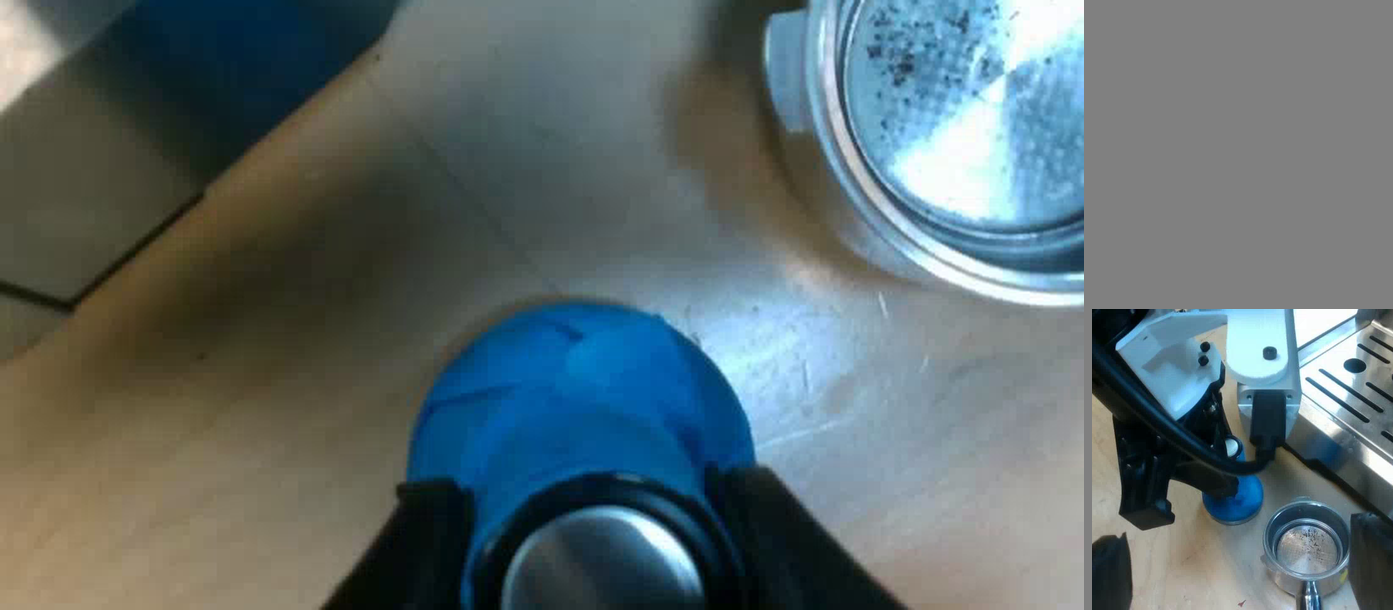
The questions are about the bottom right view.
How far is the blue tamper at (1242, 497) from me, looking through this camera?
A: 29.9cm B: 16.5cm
A
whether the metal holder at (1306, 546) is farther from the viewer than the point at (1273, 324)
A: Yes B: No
A
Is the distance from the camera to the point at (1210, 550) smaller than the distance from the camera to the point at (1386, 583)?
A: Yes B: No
B
